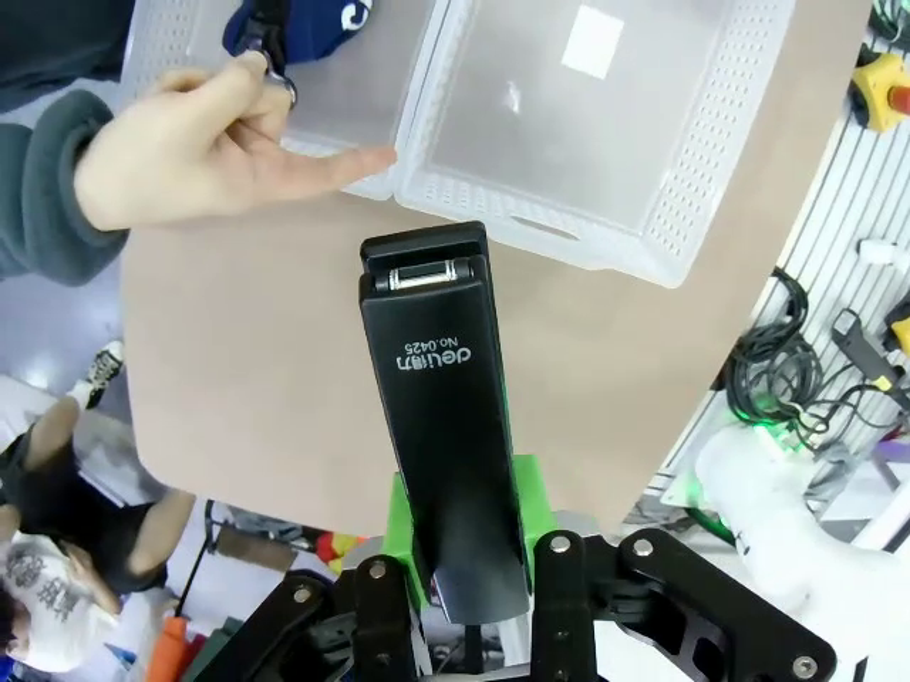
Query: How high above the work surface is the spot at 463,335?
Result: 12.1 inches
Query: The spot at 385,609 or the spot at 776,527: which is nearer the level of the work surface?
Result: the spot at 776,527
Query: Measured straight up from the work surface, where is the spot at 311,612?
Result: 13.6 inches
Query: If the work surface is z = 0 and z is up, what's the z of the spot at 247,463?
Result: 0.0 inches
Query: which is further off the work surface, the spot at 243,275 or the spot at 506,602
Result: the spot at 506,602
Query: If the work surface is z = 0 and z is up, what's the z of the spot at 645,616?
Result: 13.6 inches
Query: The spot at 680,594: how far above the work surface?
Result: 13.7 inches
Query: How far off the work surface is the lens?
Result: 15.7 inches
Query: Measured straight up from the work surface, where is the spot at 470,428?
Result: 12.2 inches
